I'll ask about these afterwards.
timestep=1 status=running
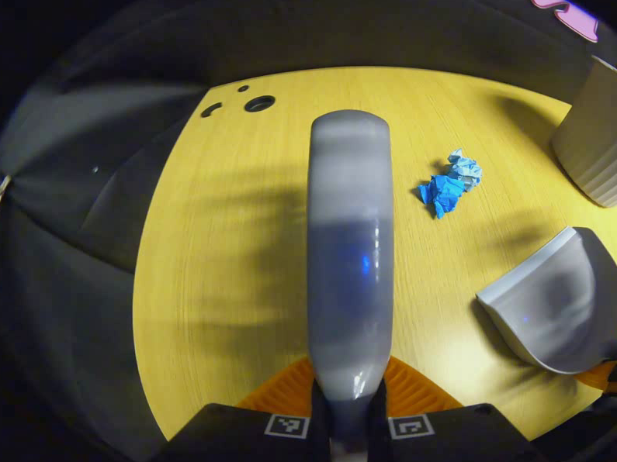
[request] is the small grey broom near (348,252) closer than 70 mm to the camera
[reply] no
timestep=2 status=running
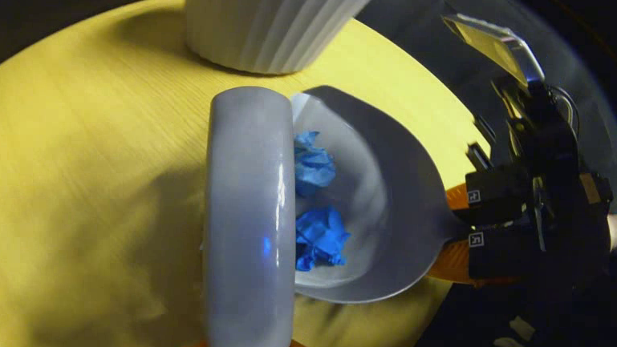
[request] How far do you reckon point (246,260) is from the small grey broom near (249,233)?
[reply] ~12 mm
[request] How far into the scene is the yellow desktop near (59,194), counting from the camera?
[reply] The camera is 150 mm from the yellow desktop near (59,194).
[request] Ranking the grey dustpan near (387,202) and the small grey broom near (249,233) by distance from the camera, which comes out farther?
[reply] The grey dustpan sits farther back.
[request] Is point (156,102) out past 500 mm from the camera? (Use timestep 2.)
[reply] no
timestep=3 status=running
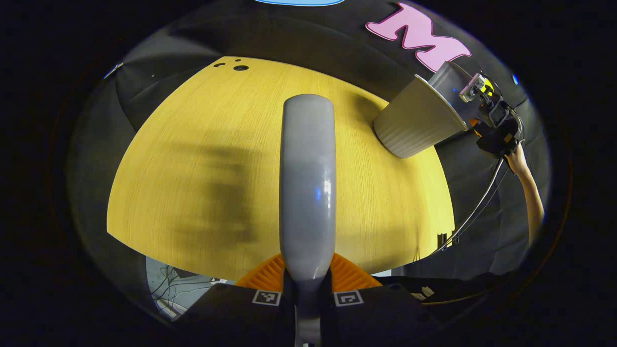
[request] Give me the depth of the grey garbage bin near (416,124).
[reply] The grey garbage bin near (416,124) sits about 308 mm away.
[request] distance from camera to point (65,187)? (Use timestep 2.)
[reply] That's 156 mm.
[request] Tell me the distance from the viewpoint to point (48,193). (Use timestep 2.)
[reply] It's about 144 mm away.
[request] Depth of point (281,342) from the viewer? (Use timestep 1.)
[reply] 204 mm, roughly.
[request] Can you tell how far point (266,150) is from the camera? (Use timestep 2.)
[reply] 108 mm or so.
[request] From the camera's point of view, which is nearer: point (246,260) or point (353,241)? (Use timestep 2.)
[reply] Going with point (246,260).
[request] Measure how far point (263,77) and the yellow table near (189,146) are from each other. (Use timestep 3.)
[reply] 303 mm or so.
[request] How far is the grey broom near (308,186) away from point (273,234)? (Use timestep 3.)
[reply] Approximately 145 mm.
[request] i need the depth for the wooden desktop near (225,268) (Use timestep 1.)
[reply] 245 mm or so.
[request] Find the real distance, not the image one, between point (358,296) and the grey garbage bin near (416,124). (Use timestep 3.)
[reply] About 404 mm, straight-line.
